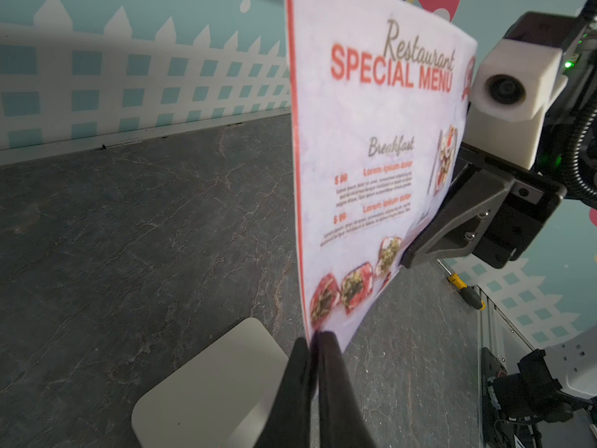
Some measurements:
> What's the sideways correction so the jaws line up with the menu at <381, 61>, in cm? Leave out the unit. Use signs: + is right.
+2.0
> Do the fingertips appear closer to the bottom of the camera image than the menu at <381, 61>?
yes
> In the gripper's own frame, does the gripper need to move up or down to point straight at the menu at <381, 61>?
up
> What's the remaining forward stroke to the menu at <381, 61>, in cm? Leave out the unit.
2.4
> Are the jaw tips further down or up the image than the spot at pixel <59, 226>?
down
